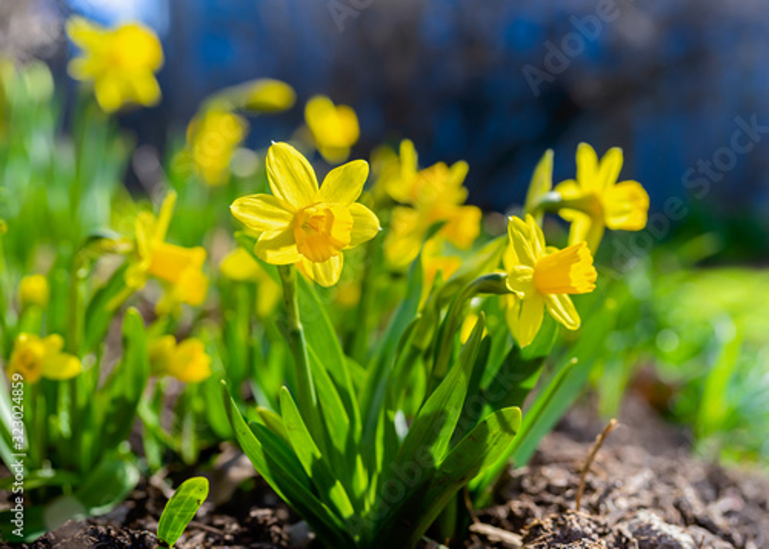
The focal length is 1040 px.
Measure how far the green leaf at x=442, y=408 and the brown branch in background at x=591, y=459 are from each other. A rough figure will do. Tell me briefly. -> approx 4 inches
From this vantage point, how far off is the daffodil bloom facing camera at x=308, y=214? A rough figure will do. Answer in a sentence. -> The depth is 16 inches.
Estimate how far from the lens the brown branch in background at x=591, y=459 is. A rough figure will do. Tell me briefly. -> Depth: 18 inches.
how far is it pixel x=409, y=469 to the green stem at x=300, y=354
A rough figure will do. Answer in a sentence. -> My estimate is 3 inches.
